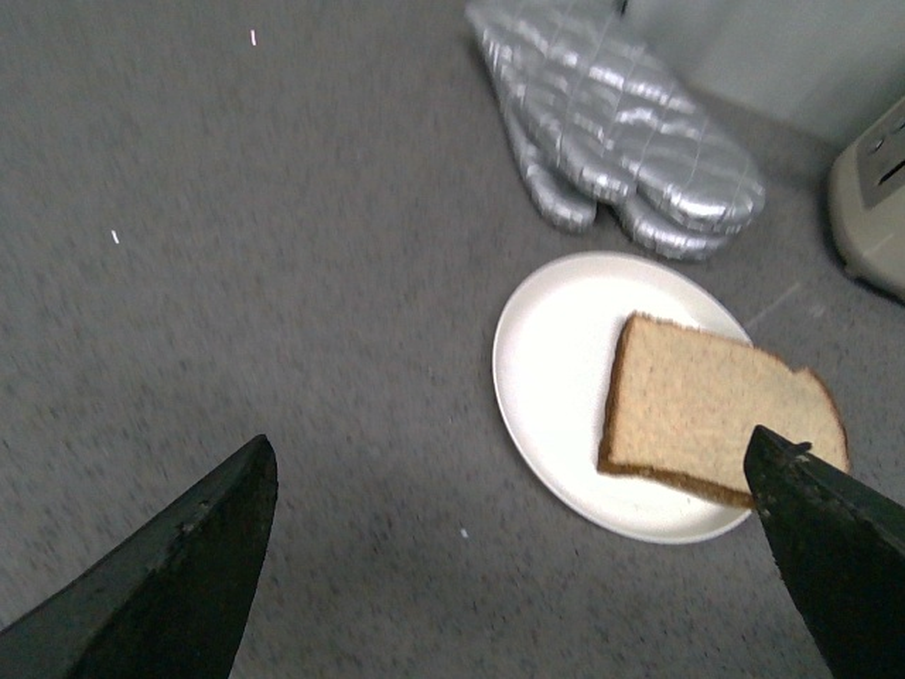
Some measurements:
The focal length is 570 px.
**Question:** What distance along the pointing axis separates the jaws from the bread?
1) 19.0 cm
2) 38.5 cm
3) 27.0 cm
**Answer:** 1) 19.0 cm

**Question:** How far left/right must the TCP travel to sit in line with the bread?
1) right: 14.1 cm
2) left: 14.1 cm
**Answer:** 1) right: 14.1 cm

